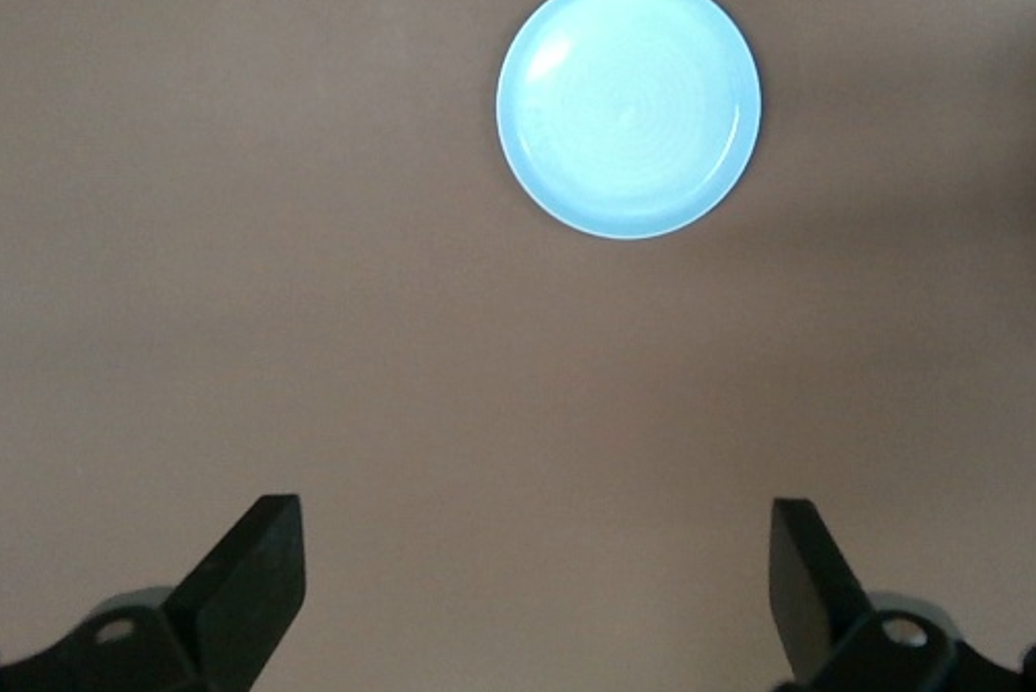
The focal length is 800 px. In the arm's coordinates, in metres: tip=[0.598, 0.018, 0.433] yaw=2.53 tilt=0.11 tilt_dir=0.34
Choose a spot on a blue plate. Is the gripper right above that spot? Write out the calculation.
Blue plate: at (628, 83)
Where the gripper would land: (609, 223)
Offset right in the picture ≈ 0.015 m
Offset up in the picture ≈ 0.100 m
Picture right, in the arm's axes = (cos(yaw), sin(yaw)) = (cos(2.53), sin(2.53)) = (-0.819, 0.574)
Picture up, in the arm's axes = (-sin(yaw), cos(yaw)) = (-0.574, -0.819)
Move = offset right × picture right + offset up × picture up = 0.015 × (-0.819, 0.574) + 0.100 × (-0.574, -0.819) = (-0.070, -0.073) m
New position = tip + move = (0.598, 0.018) + (-0.070, -0.073) = (0.528, -0.055) m
Length of the move = √((-0.070)² + (-0.073)²) = 0.101 m
Lined up (within 0.02 m)? 0.101 ≥ 0.02, so no
